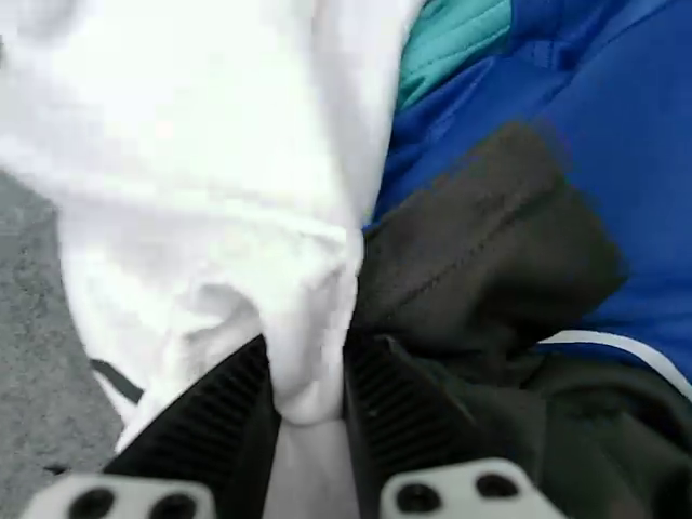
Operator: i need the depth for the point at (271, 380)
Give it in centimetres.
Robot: 11.3 centimetres
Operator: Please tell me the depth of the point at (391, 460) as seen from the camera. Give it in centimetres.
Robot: 8.1 centimetres
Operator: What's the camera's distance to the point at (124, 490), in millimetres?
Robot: 71 millimetres
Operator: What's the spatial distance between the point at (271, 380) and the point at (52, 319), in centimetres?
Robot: 12.3 centimetres
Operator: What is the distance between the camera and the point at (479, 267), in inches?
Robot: 5.4 inches
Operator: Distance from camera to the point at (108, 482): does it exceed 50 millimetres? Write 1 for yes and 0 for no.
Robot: 1
